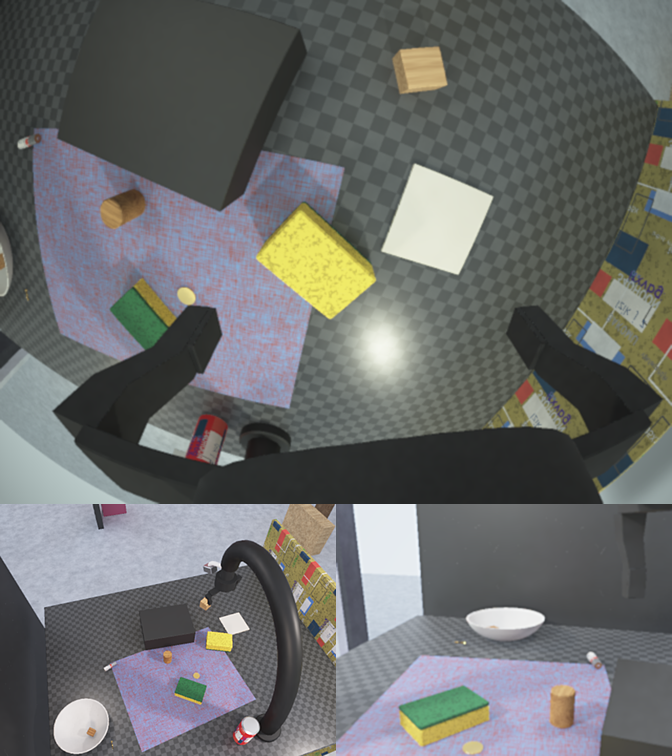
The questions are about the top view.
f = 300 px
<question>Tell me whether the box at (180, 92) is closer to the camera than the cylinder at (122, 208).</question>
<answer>Yes</answer>
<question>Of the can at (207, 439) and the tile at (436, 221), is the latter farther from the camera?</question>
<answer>No</answer>
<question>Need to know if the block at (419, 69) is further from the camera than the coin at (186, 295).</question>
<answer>No</answer>
